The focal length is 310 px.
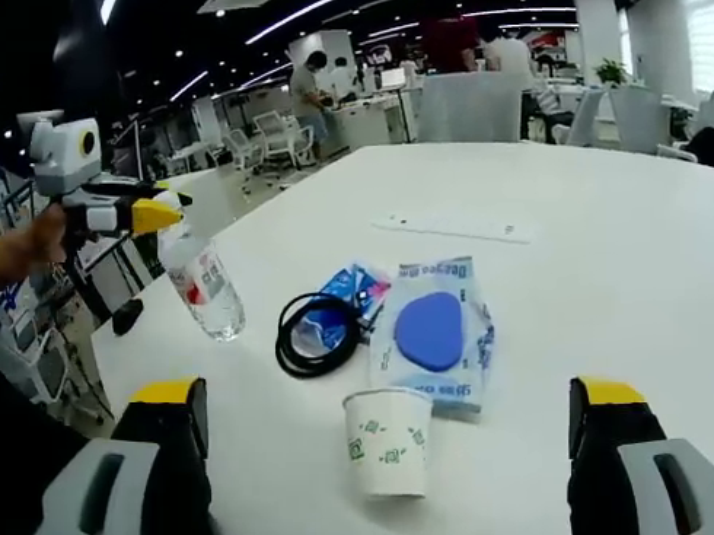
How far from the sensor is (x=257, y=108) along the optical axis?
543.6cm

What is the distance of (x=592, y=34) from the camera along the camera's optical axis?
2896mm

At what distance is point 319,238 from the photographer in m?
0.63

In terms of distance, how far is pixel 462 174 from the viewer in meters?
0.75

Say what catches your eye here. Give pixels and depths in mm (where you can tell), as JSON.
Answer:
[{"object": "black cable coil", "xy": [315, 333]}, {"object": "white desk", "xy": [647, 254]}, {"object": "paper cup", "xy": [386, 440], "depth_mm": 208}, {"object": "plastic bottle", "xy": [204, 293], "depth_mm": 303}, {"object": "blue-and-white packet", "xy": [439, 331], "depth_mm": 345}]

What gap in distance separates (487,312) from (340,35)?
6.54 metres

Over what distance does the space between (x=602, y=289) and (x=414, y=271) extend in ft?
0.91

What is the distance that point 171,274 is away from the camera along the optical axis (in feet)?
0.94

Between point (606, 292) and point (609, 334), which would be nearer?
point (609, 334)

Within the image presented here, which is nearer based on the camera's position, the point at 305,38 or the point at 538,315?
the point at 538,315

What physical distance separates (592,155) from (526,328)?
2.528ft

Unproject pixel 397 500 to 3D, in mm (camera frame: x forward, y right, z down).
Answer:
(209, 30, 203)

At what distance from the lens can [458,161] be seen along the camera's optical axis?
2.776 ft

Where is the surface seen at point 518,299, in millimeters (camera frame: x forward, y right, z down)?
(362, 208, 45)

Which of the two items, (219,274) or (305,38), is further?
(305,38)

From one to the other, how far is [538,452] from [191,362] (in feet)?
1.50

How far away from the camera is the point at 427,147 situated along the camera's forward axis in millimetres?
1032

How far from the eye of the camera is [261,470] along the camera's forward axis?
10.06 inches
